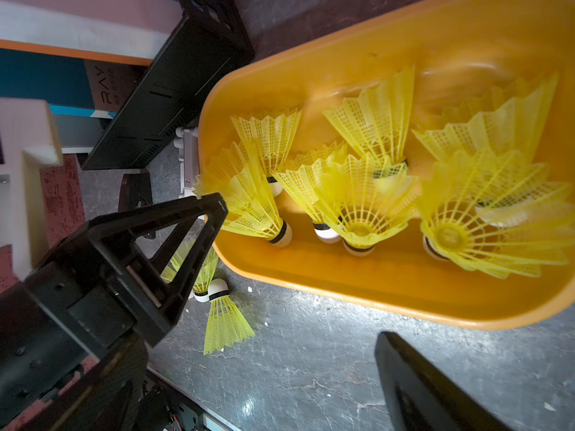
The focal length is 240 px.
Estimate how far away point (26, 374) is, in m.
0.119
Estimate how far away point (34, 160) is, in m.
0.131
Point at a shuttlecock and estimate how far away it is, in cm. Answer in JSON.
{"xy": [371, 117], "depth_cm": 15.8}
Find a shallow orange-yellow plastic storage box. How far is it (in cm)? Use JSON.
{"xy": [471, 43], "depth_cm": 14.4}
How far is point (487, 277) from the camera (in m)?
0.153
